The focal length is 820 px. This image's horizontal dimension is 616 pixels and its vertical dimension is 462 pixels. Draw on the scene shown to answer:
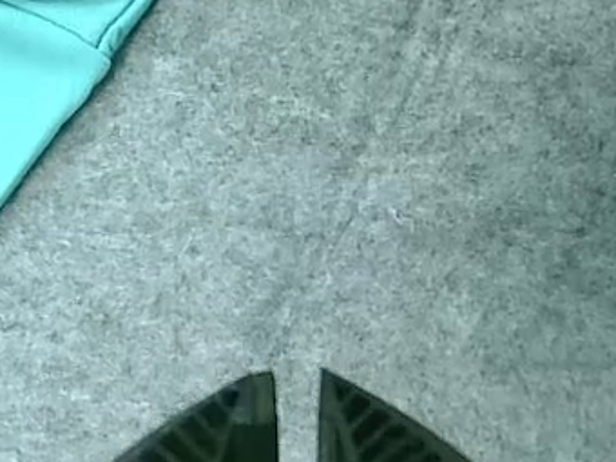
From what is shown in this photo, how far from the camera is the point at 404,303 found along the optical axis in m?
0.233

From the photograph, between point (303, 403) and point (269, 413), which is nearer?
point (269, 413)

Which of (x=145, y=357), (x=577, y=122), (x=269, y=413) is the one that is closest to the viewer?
(x=269, y=413)

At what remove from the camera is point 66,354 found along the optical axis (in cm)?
25.0

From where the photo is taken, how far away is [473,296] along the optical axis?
231mm

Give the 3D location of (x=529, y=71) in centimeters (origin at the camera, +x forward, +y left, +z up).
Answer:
(22.6, -6.1, 4.4)

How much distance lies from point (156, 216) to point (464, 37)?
0.336ft

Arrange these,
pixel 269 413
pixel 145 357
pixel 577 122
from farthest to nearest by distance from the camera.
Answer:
1. pixel 145 357
2. pixel 577 122
3. pixel 269 413

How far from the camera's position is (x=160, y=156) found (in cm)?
24.2

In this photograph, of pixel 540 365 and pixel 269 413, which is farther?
pixel 540 365

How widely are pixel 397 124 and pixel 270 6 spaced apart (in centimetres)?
4.9

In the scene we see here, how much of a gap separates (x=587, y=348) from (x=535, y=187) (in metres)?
0.048

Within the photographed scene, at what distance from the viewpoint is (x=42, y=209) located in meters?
0.248

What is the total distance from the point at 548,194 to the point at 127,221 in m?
0.122

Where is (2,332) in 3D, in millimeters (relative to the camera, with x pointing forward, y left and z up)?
(252, 94, -31)

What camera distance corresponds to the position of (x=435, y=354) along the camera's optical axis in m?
0.233

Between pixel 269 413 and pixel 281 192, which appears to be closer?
pixel 269 413

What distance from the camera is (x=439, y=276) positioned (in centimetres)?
23.2

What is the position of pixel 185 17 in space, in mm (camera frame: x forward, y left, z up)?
(238, 35, 61)

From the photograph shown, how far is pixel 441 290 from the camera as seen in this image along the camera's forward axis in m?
0.232

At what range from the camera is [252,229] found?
239 mm

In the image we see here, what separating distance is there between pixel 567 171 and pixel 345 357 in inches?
3.24

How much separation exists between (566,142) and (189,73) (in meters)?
0.109
